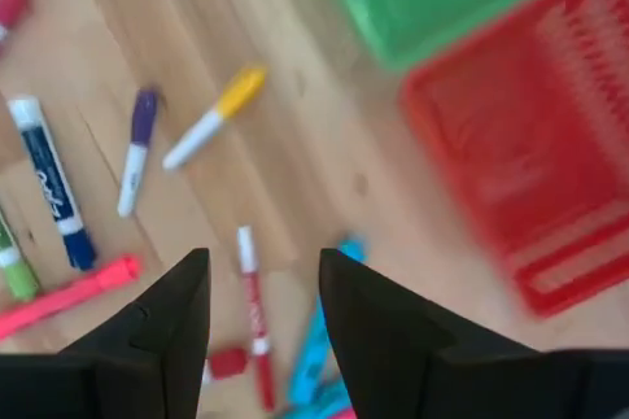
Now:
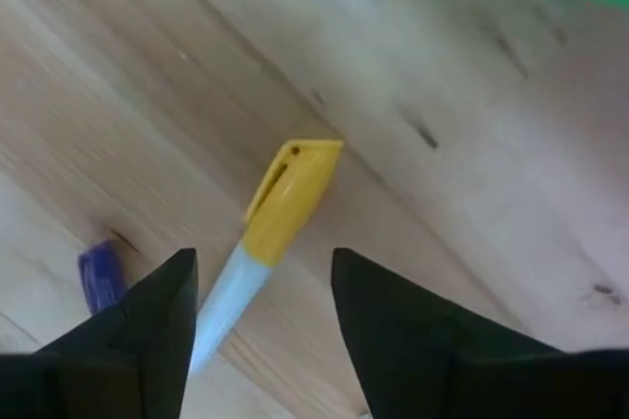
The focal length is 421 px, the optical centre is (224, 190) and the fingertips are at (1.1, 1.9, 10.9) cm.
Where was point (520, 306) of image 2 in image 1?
[322, 178]
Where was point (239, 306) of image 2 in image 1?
[202, 136]
